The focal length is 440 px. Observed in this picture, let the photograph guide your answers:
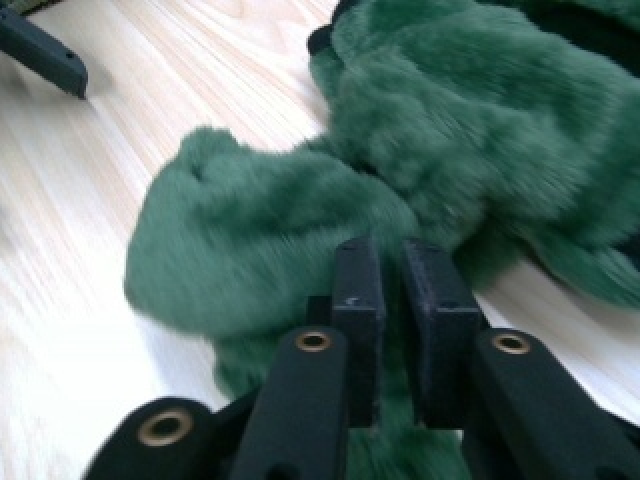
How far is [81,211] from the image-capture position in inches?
7.52

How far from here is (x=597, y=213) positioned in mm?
114

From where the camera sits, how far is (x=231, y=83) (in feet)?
0.712

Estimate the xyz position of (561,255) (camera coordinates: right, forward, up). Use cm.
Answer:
(6.7, 11.7, -0.4)

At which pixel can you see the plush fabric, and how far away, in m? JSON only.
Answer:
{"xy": [523, 131], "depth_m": 0.119}

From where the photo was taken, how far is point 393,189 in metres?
0.123

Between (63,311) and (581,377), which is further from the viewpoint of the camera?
(63,311)

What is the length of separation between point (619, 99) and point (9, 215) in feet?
0.767

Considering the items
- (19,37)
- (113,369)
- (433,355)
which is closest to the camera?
(433,355)

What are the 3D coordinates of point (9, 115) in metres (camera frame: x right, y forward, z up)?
(-0.157, 0.226, 0.063)

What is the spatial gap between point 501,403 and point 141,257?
0.095 m

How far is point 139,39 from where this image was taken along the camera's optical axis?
0.797 ft

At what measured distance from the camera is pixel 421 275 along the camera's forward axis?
0.085 metres

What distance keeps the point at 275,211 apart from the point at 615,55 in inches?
5.50

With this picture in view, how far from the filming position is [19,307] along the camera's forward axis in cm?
17.2

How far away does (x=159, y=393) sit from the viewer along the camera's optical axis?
149 mm

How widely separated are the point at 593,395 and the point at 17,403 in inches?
7.55

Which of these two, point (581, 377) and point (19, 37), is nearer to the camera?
point (581, 377)
